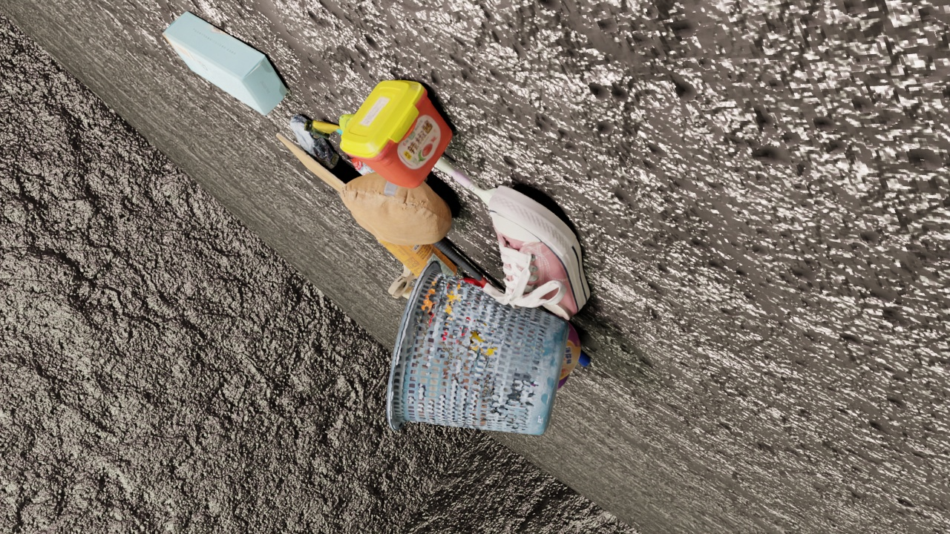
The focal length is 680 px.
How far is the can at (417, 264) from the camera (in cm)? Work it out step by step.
Endpoints: (379, 240), (456, 272)
Real span: about 13.6 cm
Span in pixels = sqrt((456 - 379)^2 + (272 - 240)^2) = 83 px
Distance = focal length * real span / span in pixels = 680 * 13.6 / 83 = 111.4 cm
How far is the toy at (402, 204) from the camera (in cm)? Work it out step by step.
Endpoints: (341, 199), (451, 221)
Real span: about 15.2 cm
Span in pixels = sqrt((451 - 341)^2 + (221 - 199)^2) = 112 px
Distance = focal length * real span / span in pixels = 680 * 15.2 / 112 = 92.3 cm
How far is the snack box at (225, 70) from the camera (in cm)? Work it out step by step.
Endpoints: (168, 26), (284, 97)
Real span: about 18.8 cm
Span in pixels = sqrt((284 - 168)^2 + (97 - 26)^2) = 136 px
Distance = focal length * real span / span in pixels = 680 * 18.8 / 136 = 94.0 cm
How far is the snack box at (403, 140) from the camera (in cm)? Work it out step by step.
Endpoints: (339, 119), (426, 177)
Real span: about 10.6 cm
Span in pixels = sqrt((426 - 339)^2 + (177 - 119)^2) = 105 px
Distance = focal length * real span / span in pixels = 680 * 10.6 / 105 = 68.6 cm
